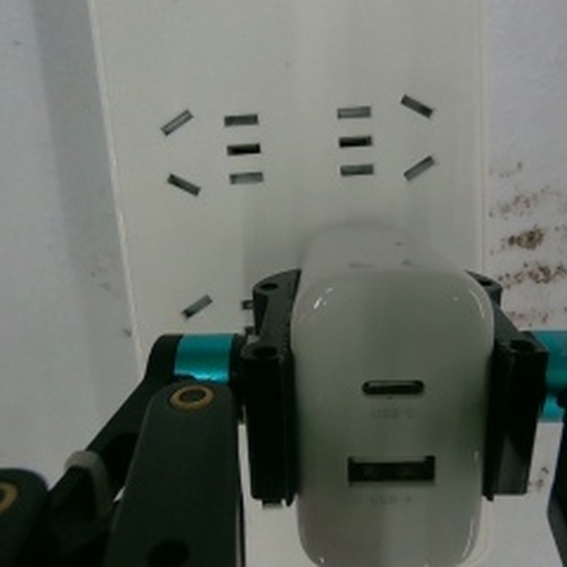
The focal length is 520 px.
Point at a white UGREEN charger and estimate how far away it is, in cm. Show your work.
Position in the image: (393, 313)
Edges: (296, 396), (485, 396)
Size in the image = 485 - 296 = 189 px
Physical size: about 2.9 cm
Distance from the camera = focal length * physical size / size in the image = 520 * 2.9 / 189 = 8.0 cm
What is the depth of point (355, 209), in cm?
11.8
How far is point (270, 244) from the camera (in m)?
0.119
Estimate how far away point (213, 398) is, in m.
0.071
